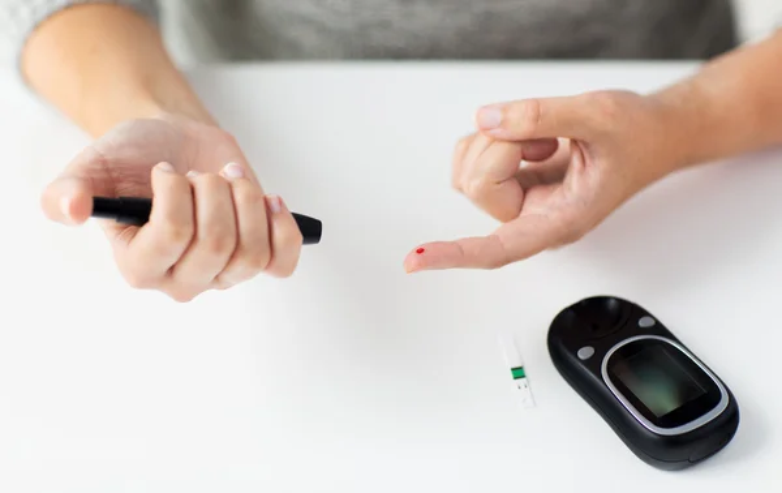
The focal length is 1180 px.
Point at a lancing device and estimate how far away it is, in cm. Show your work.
Location: (144, 210)
Endpoints: (94, 205), (321, 231)
Apparent size = √((321 - 94)² + (231 - 205)²) = 228 px
Physical size ≈ 9.9 cm
Distance = focal length × physical size / apparent size = 1180 × 9.9 / 228 = 51.2 cm
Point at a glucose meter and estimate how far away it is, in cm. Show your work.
Location: (643, 381)
Endpoints: (562, 311), (721, 449)
Apparent size = √((721 - 562)² + (449 - 311)²) = 211 px
Physical size ≈ 9.7 cm
Distance = focal length × physical size / apparent size = 1180 × 9.7 / 211 = 54.2 cm
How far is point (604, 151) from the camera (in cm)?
60.1
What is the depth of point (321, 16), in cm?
81.9
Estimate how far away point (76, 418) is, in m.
0.555
